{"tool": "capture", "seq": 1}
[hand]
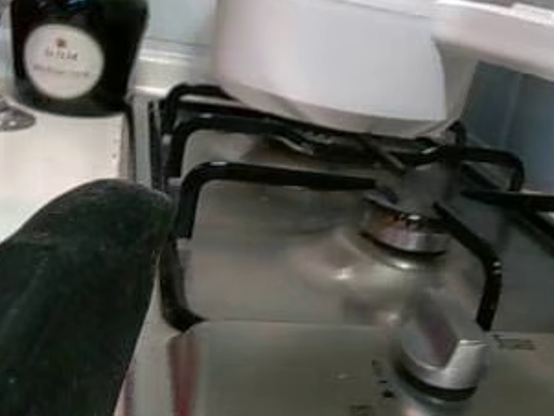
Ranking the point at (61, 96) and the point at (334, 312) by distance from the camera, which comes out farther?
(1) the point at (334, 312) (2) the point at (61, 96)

2

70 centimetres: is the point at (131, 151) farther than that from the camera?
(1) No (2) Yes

1

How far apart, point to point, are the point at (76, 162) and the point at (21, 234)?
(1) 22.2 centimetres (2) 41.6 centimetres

2

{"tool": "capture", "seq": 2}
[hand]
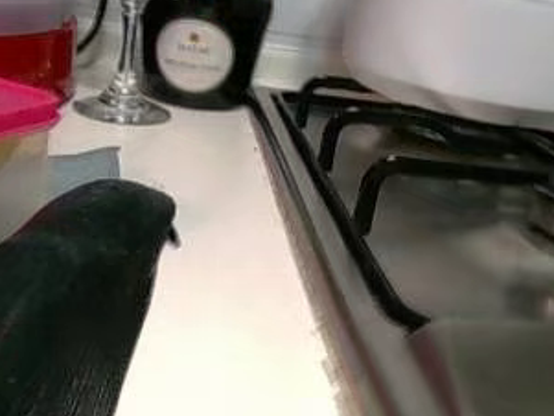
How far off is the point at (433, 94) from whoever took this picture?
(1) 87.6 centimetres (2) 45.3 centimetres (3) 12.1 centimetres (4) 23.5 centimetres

2

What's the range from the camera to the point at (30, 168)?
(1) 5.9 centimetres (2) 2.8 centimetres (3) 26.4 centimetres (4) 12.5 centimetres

3

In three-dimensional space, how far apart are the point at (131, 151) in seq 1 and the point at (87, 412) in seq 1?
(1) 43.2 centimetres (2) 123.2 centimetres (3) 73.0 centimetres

1

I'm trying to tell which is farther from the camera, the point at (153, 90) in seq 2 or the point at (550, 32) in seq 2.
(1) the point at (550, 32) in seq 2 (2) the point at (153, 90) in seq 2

2

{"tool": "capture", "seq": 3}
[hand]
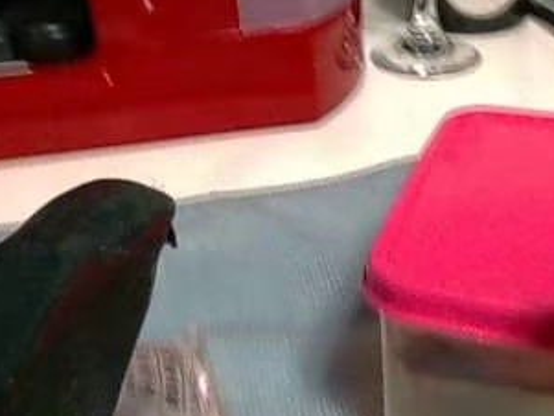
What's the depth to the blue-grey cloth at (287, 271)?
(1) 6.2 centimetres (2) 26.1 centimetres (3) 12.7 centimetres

2

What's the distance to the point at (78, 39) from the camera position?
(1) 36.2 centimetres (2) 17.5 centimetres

1

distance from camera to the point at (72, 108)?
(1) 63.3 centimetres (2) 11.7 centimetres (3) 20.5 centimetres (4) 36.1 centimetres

4

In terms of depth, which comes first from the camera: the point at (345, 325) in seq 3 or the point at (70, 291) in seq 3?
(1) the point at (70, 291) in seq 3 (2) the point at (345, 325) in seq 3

1

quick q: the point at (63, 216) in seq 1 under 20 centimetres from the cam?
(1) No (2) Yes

2

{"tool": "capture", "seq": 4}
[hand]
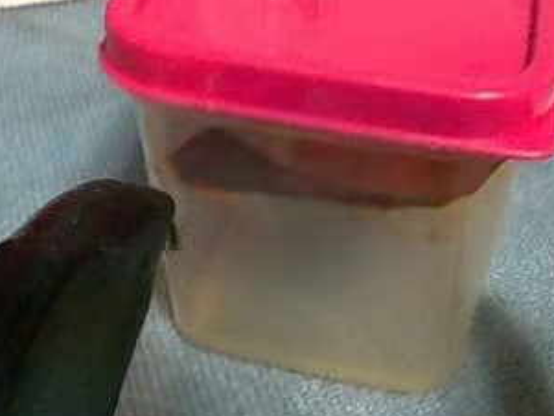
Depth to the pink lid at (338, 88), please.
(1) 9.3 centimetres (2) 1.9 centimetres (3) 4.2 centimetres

1

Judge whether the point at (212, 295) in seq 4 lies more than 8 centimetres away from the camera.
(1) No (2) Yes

2

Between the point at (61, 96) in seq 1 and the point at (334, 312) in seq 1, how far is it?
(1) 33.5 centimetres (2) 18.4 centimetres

1

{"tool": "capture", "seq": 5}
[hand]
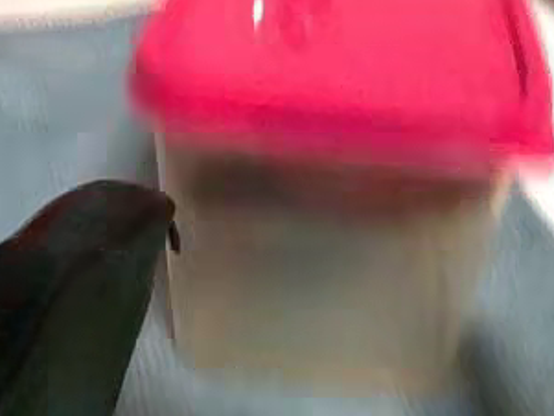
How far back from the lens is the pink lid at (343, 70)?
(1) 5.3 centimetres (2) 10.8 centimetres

2

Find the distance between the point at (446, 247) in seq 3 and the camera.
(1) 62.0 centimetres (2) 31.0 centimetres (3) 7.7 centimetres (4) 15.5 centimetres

4

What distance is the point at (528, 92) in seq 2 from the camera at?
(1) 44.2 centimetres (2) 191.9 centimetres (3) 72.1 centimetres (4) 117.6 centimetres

1

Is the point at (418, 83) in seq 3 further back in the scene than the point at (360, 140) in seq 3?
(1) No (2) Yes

2

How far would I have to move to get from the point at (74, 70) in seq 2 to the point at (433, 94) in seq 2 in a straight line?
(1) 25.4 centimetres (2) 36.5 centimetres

1

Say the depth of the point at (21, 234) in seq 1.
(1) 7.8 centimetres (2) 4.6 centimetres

1

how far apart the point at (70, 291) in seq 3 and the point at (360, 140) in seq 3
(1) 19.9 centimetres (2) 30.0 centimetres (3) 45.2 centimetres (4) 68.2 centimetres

2

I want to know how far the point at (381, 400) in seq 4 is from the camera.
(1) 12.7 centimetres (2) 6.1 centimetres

1

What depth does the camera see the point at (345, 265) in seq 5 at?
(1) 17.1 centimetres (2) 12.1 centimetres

2

